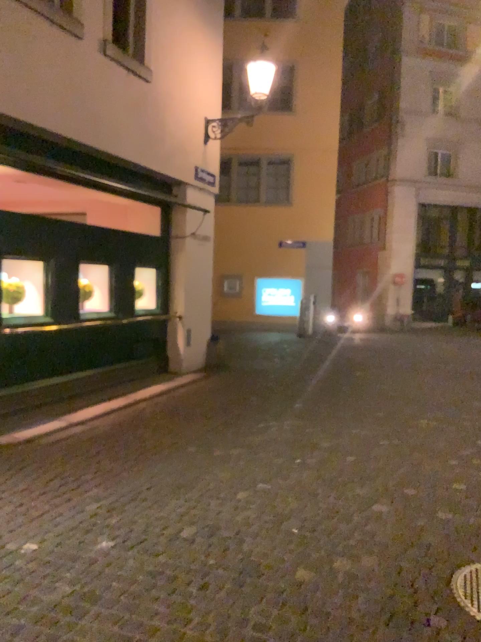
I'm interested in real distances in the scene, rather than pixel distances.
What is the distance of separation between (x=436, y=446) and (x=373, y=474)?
976 millimetres

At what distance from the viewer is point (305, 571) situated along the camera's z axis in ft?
9.33

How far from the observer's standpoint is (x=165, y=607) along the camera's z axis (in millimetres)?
2527

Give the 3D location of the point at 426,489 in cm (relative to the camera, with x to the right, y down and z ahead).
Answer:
(138, 129, 400)

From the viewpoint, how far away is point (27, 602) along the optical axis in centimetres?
259

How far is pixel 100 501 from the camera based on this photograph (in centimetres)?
376

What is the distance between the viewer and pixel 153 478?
13.8ft

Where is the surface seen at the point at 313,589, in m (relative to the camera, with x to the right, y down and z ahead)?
(0.37, 1.37, 2.69)

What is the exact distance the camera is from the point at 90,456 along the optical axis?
15.4 ft

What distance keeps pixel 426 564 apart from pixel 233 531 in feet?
3.64

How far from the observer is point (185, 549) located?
3.07m

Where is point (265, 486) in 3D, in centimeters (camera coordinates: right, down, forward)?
(19, 128, 402)

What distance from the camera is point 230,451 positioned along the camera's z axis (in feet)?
16.0

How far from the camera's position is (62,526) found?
3.37 metres
